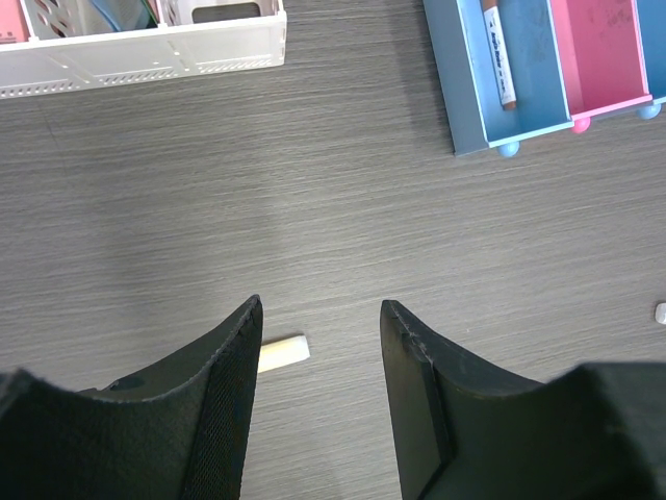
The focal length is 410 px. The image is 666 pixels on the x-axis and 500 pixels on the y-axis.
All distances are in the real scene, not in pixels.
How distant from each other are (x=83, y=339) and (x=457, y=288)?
35.9 centimetres

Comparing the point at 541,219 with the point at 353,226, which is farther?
the point at 541,219

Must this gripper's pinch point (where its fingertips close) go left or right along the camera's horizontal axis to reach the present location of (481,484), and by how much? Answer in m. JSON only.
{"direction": "right", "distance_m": 0.026}

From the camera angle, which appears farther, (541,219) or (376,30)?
(541,219)

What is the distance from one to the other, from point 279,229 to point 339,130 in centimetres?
10.8

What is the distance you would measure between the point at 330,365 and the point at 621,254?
33.5 centimetres

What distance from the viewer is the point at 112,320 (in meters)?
0.371

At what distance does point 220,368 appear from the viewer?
85 mm

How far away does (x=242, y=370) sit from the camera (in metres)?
0.108

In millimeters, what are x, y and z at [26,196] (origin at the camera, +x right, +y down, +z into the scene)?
(-266, -48, 349)

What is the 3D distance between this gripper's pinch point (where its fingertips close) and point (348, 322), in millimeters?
259

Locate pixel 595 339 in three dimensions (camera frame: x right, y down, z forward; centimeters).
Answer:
(28.8, 9.5, 44.5)

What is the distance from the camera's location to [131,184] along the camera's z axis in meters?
0.360

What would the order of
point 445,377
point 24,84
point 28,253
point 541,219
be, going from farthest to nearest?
point 541,219 → point 28,253 → point 24,84 → point 445,377

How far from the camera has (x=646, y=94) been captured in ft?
1.114

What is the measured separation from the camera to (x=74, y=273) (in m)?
0.362

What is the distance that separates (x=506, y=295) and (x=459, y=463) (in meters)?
0.389

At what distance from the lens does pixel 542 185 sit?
0.416m

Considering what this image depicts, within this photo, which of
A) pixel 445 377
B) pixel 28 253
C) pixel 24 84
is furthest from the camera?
pixel 28 253

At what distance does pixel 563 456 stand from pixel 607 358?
503 mm

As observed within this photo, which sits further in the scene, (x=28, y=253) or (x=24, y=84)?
(x=28, y=253)

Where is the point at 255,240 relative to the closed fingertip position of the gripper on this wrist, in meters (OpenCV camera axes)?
(-0.070, -0.030, 0.232)

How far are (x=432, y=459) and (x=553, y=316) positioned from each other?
41.7 centimetres

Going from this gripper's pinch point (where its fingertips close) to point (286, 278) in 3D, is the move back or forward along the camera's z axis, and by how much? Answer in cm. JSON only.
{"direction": "forward", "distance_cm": 24.0}

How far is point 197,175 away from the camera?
1.205 feet

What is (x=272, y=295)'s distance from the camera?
389 millimetres

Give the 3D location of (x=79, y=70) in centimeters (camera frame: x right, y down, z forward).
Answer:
(-19.4, -13.8, 30.8)
